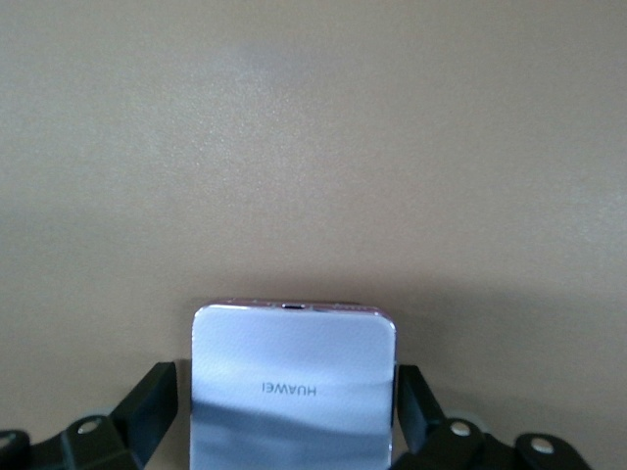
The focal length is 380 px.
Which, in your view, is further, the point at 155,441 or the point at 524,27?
the point at 524,27

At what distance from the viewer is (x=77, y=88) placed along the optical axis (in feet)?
0.510

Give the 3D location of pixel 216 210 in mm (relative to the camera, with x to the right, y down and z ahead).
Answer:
(-41, -11, 154)

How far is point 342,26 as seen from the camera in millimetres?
152

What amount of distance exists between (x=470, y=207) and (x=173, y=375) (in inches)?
5.30

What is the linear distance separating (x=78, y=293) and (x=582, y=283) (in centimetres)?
20.6

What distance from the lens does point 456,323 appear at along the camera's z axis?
0.152 m

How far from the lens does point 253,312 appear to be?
13.2 cm

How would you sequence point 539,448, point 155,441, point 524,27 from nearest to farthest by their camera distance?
point 539,448, point 155,441, point 524,27

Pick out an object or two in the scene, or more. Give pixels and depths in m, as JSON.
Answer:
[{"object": "pale lavender-white phone", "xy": [295, 383], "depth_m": 0.131}]

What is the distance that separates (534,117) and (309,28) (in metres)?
0.097

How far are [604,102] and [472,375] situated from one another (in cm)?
12.1

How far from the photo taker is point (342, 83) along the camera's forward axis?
0.152m

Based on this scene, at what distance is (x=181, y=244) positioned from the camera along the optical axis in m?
0.155

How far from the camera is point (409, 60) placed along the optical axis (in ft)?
0.496

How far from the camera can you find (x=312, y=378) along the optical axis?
0.131 m

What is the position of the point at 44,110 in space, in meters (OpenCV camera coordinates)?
(-0.113, -0.053, 0.156)

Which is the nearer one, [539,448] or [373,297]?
[539,448]
